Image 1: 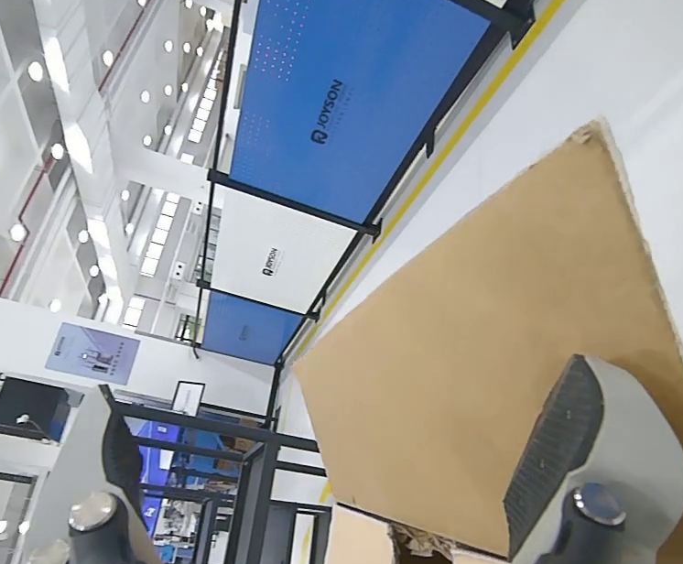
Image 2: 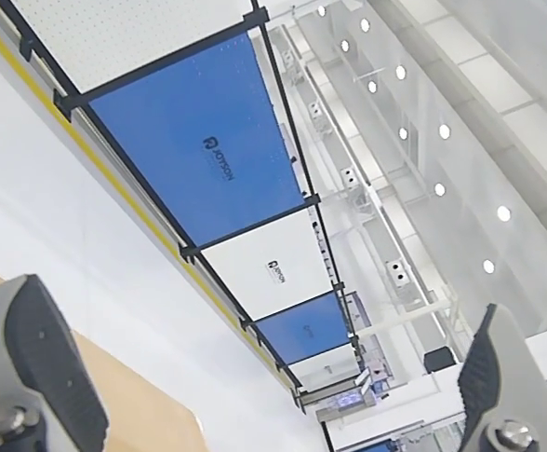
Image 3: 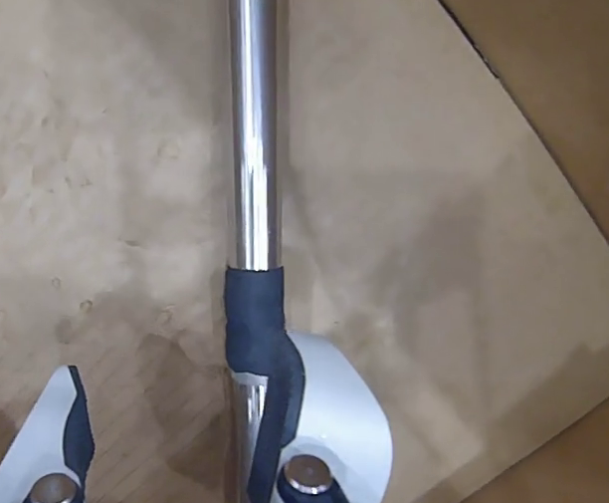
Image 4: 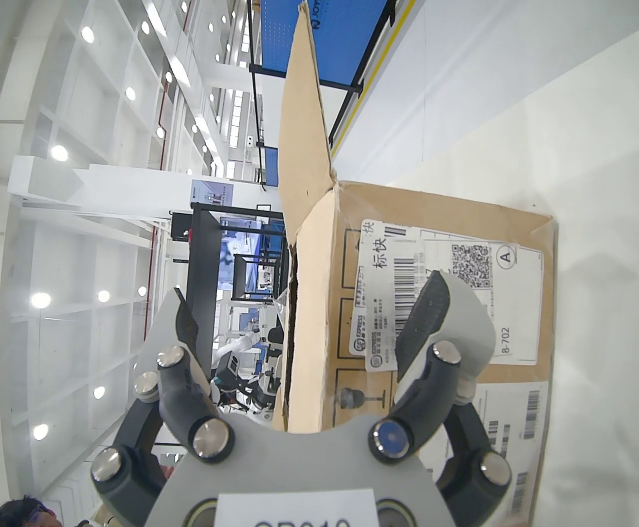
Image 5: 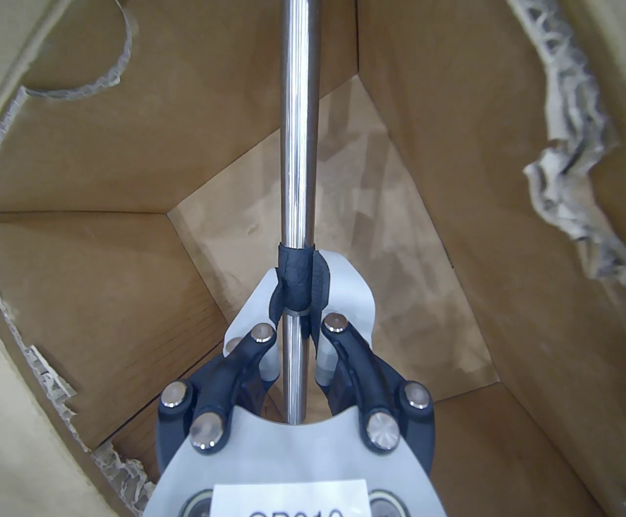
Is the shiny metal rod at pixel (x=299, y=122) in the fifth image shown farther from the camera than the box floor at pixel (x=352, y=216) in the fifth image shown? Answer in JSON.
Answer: {"result": false}
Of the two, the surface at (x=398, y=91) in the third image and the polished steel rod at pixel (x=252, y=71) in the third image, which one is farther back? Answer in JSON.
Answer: {"result": "surface at (x=398, y=91) in the third image"}
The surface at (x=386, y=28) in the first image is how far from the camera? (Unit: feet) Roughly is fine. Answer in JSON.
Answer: {"result_ft": 7}
